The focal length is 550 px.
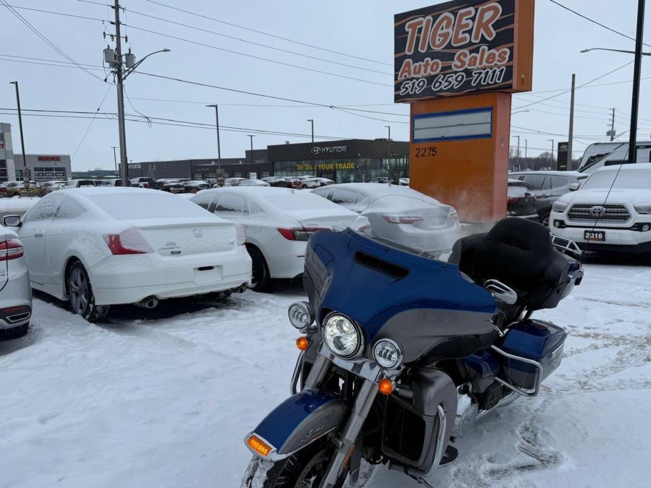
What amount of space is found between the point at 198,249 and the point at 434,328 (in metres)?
4.16

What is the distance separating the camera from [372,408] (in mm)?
2555

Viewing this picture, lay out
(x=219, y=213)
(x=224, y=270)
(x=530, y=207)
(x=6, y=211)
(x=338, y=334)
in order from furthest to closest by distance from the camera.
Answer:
(x=6, y=211), (x=530, y=207), (x=219, y=213), (x=224, y=270), (x=338, y=334)

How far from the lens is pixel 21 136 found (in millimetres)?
44855

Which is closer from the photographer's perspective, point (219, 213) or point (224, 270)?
point (224, 270)

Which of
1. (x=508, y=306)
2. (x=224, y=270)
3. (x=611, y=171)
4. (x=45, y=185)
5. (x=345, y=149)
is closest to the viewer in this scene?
(x=508, y=306)

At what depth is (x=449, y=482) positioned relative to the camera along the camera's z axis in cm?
288

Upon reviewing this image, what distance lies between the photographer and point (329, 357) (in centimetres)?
237

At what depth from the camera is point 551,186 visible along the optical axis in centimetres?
1564

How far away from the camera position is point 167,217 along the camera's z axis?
6120mm

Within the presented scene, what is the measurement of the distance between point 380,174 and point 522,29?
53.2 meters

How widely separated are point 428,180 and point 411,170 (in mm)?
598

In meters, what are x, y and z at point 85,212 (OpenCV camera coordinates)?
(-2.67, -0.35, 6.11)

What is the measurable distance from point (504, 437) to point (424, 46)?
37.1 feet

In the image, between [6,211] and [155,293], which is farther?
[6,211]

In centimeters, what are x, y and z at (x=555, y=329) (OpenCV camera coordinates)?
(142, 53, 335)

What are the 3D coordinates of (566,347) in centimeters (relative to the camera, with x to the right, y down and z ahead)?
(223, 96, 505)

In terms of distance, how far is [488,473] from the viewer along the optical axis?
2965 millimetres

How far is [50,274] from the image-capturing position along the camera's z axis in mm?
6387

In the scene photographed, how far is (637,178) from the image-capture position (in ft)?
33.9

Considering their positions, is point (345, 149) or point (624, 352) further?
point (345, 149)

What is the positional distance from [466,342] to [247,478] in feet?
3.76

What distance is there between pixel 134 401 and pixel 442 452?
2.34 meters
